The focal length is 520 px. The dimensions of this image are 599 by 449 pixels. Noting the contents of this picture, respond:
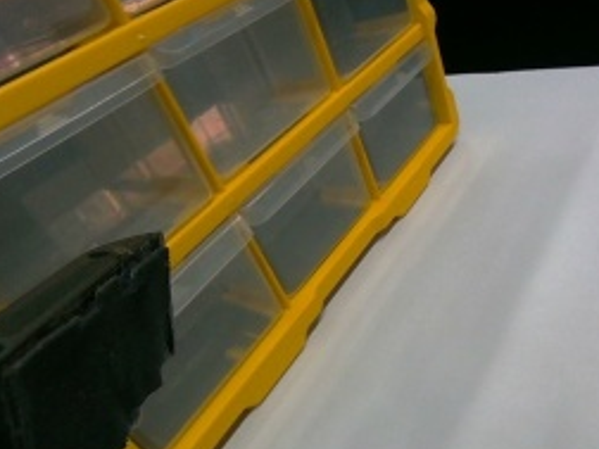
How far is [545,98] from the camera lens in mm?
489

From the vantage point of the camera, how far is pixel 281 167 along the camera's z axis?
32.6cm

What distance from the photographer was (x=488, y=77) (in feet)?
1.877

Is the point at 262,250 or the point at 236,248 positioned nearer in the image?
the point at 236,248

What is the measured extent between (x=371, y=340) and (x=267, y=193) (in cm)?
11.5

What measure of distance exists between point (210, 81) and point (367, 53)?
14.7 centimetres

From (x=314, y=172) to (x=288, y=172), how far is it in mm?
20

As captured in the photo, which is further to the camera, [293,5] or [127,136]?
[293,5]

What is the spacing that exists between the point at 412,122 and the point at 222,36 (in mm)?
210

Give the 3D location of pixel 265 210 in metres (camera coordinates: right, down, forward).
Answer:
(-0.019, -0.008, 0.314)

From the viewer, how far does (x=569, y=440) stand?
0.229 m

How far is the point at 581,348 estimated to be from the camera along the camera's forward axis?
0.264 metres

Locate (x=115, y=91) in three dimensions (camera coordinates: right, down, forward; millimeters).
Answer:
(-79, -58, 241)

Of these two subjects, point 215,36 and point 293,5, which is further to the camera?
point 293,5

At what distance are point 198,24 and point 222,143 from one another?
0.062 m

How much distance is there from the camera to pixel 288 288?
349 millimetres

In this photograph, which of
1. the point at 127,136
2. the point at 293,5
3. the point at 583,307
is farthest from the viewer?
the point at 293,5

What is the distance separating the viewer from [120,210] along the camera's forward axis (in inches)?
10.27

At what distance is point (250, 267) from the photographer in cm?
32.2

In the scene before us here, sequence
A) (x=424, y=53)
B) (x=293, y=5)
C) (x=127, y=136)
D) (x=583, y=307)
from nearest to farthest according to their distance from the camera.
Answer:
(x=127, y=136), (x=583, y=307), (x=293, y=5), (x=424, y=53)

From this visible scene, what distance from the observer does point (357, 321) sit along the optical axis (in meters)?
0.348

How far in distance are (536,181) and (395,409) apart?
0.224m

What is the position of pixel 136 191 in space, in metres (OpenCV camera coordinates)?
(-0.078, -0.016, 0.266)
